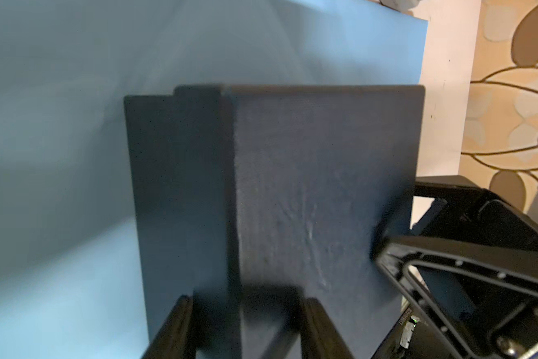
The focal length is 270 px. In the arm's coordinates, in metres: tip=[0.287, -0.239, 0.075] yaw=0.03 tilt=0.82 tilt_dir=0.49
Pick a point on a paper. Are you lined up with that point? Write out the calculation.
Paper: at (7, 127)
Where the gripper would land if lowered straight down: (250, 312)
Error right in the image ≈ -0.055 m
Error up in the image ≈ 0.060 m
Image right, in the arm's axes = (cos(yaw), sin(yaw)) = (cos(0.03), sin(0.03)) = (1.000, 0.030)
Image up, in the arm's axes = (-sin(yaw), cos(yaw)) = (-0.030, 1.000)
Move = error right * image right + error up * image up = -0.055 * (1.000, 0.030) + 0.060 * (-0.030, 1.000) = (-0.057, 0.058) m
Target = tip + move = (0.287, -0.239) + (-0.057, 0.058) = (0.230, -0.181) m
Distance to move = sqrt((-0.057)^2 + 0.058^2) = 0.081 m
Lined up (within 0.02 m)? 0.081 >= 0.02, so no
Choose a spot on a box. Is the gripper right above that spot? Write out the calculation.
Box: at (317, 176)
Where the gripper would land if lowered straight down: (250, 312)
Error right in the image ≈ 0.018 m
Error up in the image ≈ 0.043 m
Image right, in the arm's axes = (cos(yaw), sin(yaw)) = (cos(0.03), sin(0.03)) = (1.000, 0.030)
Image up, in the arm's axes = (-sin(yaw), cos(yaw)) = (-0.030, 1.000)
Move = error right * image right + error up * image up = 0.018 * (1.000, 0.030) + 0.043 * (-0.030, 1.000) = (0.017, 0.044) m
Target = tip + move = (0.287, -0.239) + (0.017, 0.044) = (0.304, -0.195) m
Distance to move = sqrt(0.017^2 + 0.044^2) = 0.047 m
Lined up (within 0.02 m)? 0.047 >= 0.02, so no
